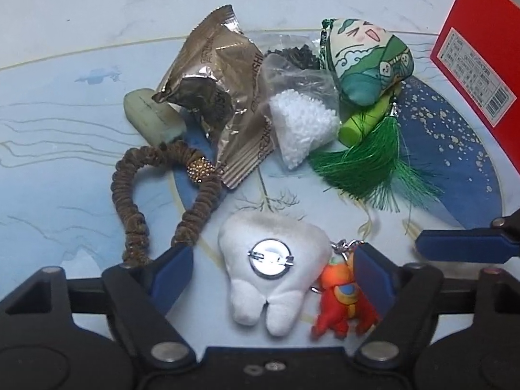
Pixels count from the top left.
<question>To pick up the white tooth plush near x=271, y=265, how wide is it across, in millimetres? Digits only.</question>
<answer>42</answer>
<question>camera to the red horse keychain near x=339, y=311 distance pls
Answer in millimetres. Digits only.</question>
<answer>151</answer>
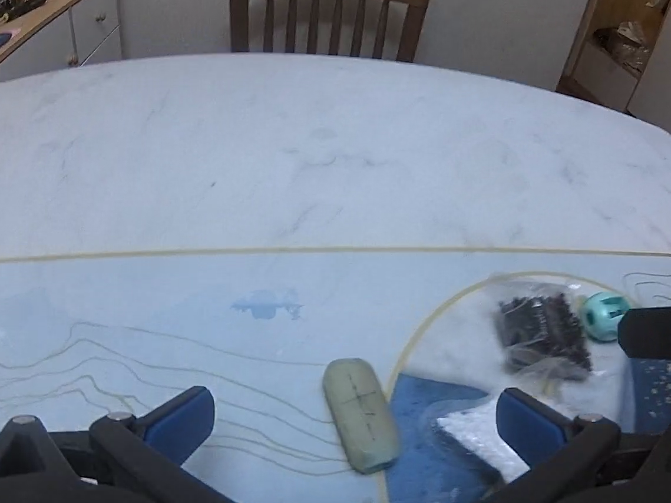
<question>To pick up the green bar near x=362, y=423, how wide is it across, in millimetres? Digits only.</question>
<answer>25</answer>
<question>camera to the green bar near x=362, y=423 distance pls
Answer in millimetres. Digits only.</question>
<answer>176</answer>
